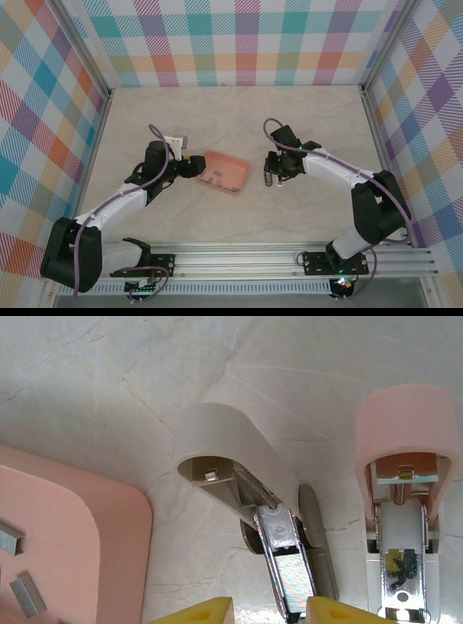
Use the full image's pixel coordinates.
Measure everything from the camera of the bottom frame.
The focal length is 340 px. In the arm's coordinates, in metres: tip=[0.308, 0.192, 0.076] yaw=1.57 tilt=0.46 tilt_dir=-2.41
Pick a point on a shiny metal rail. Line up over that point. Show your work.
Shiny metal rail: at (285, 573)
Spot straight below the gripper: (303, 561)
Gap right in the picture ~ -0.008 m
Gap up in the picture ~ -0.006 m
Picture right, in the arm's axes = (cos(yaw), sin(yaw)) = (cos(1.57), sin(1.57)) = (0.001, 1.000)
Picture up, in the arm's axes = (-sin(yaw), cos(yaw)) = (-1.000, 0.001)
Move = gap right * picture right + gap up * picture up = -0.008 * (0.001, 1.000) + (-0.006) * (-1.000, 0.001) = (0.006, -0.008) m
New position = tip + move = (0.308, 0.192) + (0.006, -0.008) = (0.314, 0.184) m
Length of the move = sqrt(0.006**2 + (-0.008)**2) = 0.010 m
Lined up before the move (within 0.02 m)? 0.010 < 0.02, so yes
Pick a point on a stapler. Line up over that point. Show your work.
Stapler: at (236, 443)
Spot straight below the gripper: (303, 561)
Gap right in the picture ~ -0.007 m
Gap up in the picture ~ 0.046 m
Picture right, in the arm's axes = (cos(yaw), sin(yaw)) = (cos(1.57), sin(1.57)) = (0.001, 1.000)
Picture up, in the arm's axes = (-sin(yaw), cos(yaw)) = (-1.000, 0.001)
Move = gap right * picture right + gap up * picture up = -0.007 * (0.001, 1.000) + 0.046 * (-1.000, 0.001) = (-0.046, -0.007) m
New position = tip + move = (0.308, 0.192) + (-0.046, -0.007) = (0.262, 0.185) m
Length of the move = sqrt((-0.046)**2 + (-0.007)**2) = 0.047 m
Lined up before the move (within 0.02 m)? 0.047 >= 0.02, so no
